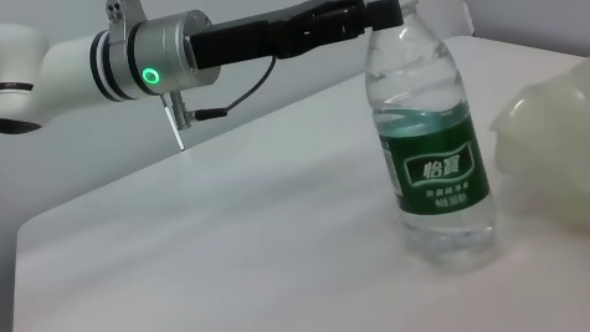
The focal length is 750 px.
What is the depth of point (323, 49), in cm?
94.7
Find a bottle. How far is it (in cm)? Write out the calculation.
Location: (414, 83)
Opposite edges: (378, 132), (468, 109)
Apparent span = sqrt((468 - 378)^2 + (132 - 109)^2) = 93 px
Real span: about 5.8 cm
Distance from the camera = focal length * real span / apparent span = 750 * 5.8 / 93 = 46.8 cm
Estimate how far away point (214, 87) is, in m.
0.933
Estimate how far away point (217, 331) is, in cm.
52.9
